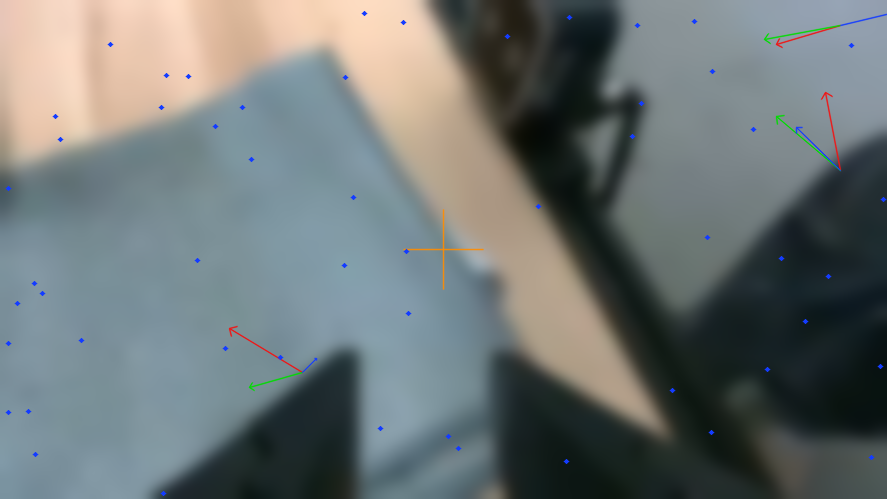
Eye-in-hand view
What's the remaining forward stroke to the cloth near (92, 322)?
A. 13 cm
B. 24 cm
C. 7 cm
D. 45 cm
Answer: C
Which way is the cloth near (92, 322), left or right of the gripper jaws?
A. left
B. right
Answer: A
